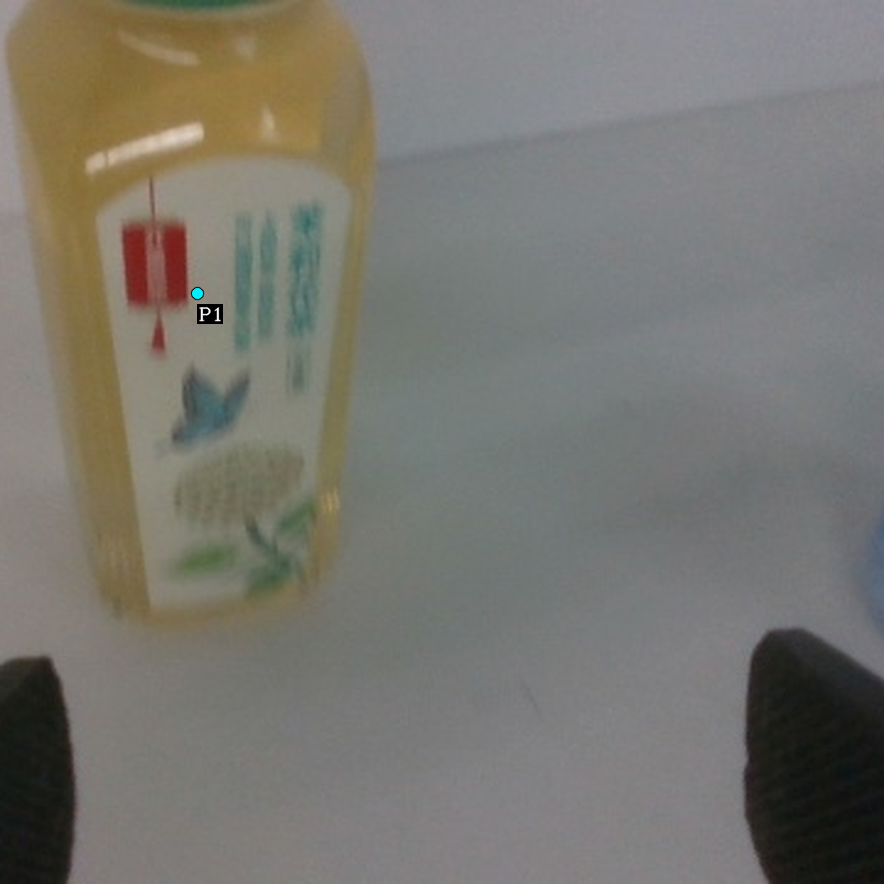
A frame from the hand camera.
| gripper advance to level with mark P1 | 0.093m. |
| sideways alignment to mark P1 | Left: 0.036m. |
